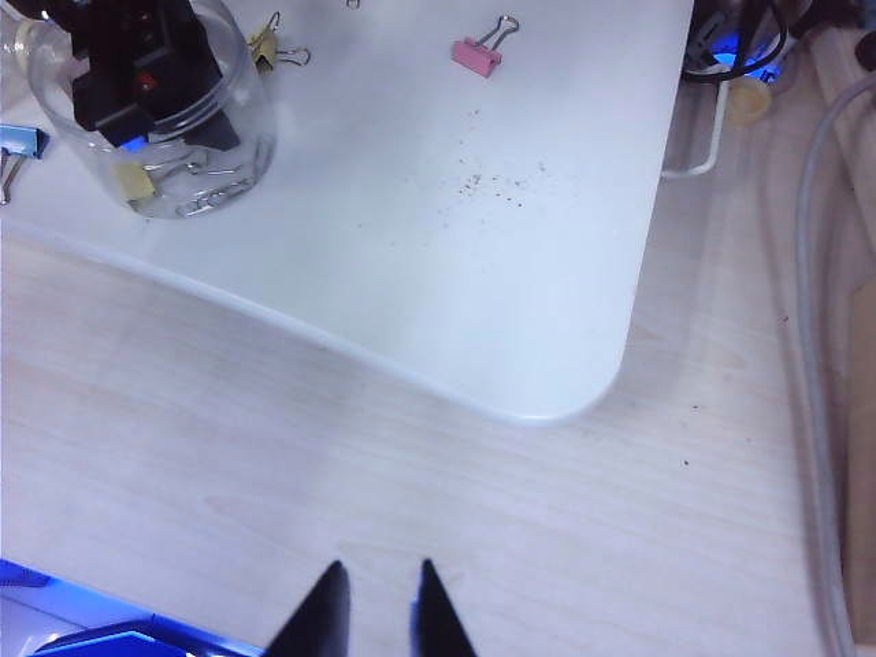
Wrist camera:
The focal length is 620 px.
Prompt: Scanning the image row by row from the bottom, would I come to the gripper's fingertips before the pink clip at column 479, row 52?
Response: Yes.

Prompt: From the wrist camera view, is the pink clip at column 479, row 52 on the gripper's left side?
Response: no

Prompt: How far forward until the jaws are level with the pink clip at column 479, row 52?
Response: The along-axis distance from the fingertips to the pink clip at column 479, row 52 works out to 0.338 metres.

